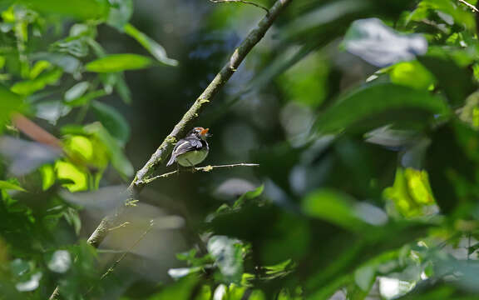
For the small black and white bird seen at 191,148, the width is forty-eight millimetres.
The range from the camera to the small black and white bird seen at 191,148 is one thousand one hundred two millimetres.
